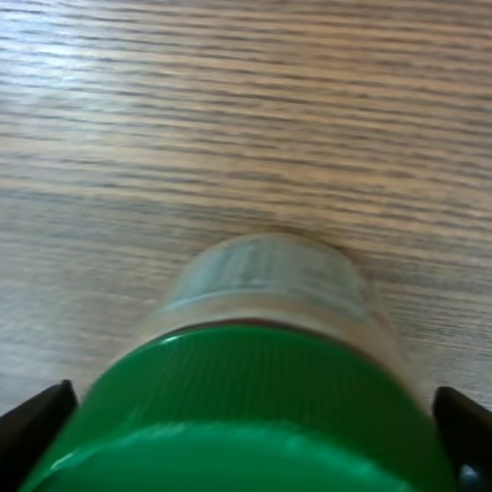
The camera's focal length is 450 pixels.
how far is the hand from the green lid at the finger tips
No need to be exact. Tell me briefly. -> The straight-line distance between the gripper tips and the green lid is 4cm.
